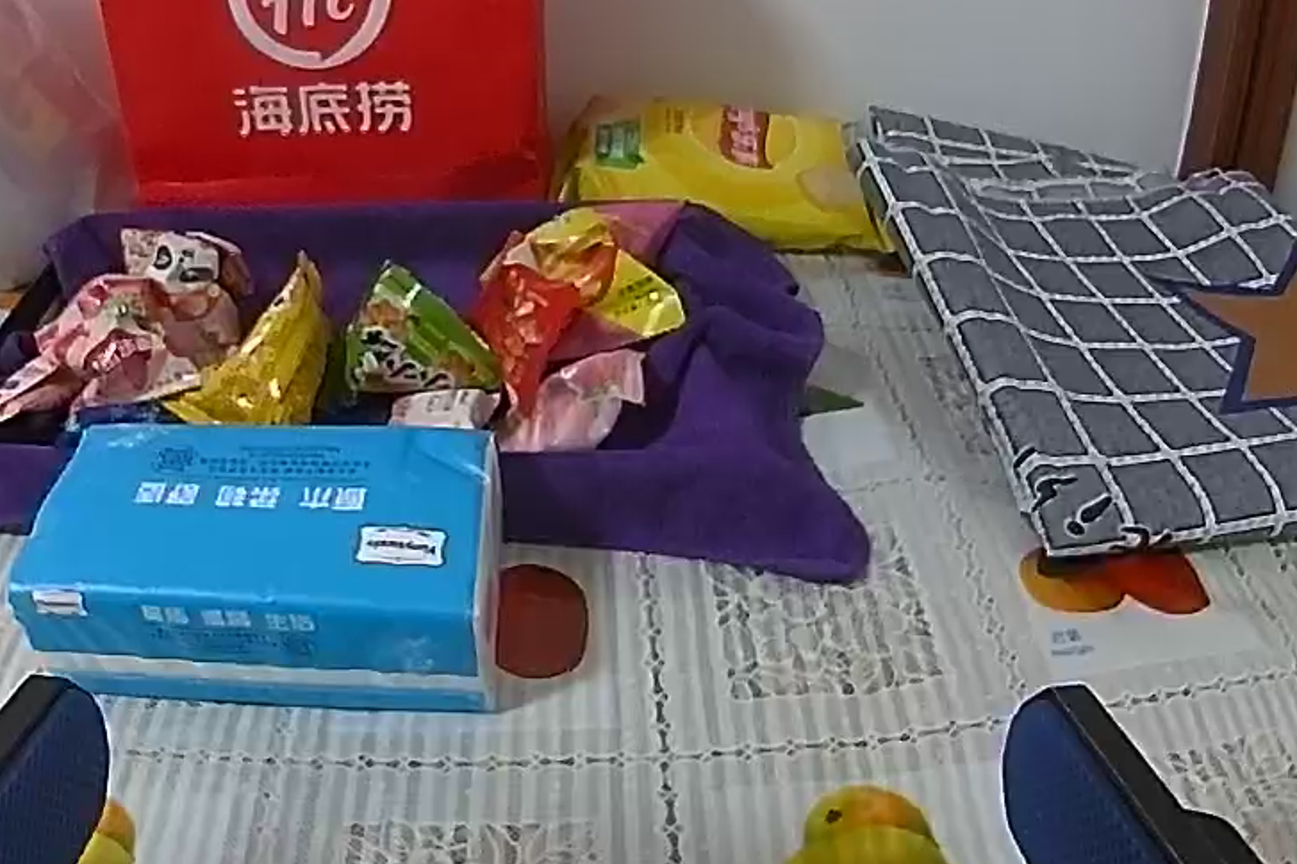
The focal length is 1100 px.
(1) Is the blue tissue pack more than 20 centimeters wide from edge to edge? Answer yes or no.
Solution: no
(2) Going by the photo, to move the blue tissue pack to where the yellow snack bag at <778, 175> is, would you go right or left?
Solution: right
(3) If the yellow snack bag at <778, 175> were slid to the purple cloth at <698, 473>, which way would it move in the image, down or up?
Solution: down
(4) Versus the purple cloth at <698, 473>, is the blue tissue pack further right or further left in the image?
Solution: left
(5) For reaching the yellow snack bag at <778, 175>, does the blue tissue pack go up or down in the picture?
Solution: up
